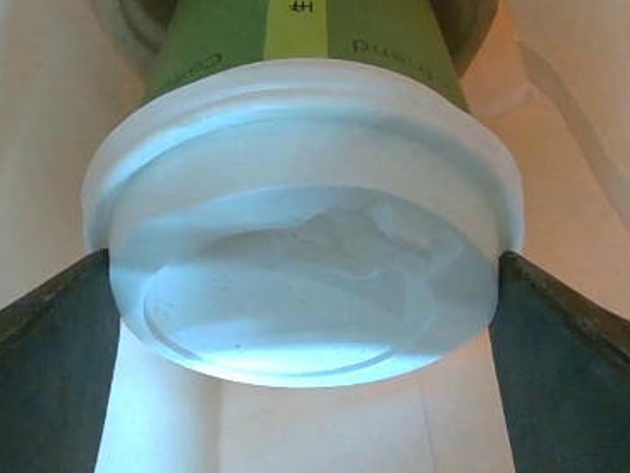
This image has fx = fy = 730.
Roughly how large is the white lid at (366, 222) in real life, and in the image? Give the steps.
Physical size: about 8.2 cm
Edge pixels: (86, 222), (522, 222)
Size in the image = 522 - 86 = 436 px
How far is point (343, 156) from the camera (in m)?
0.121
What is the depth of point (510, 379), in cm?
12.9
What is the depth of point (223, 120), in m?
0.123
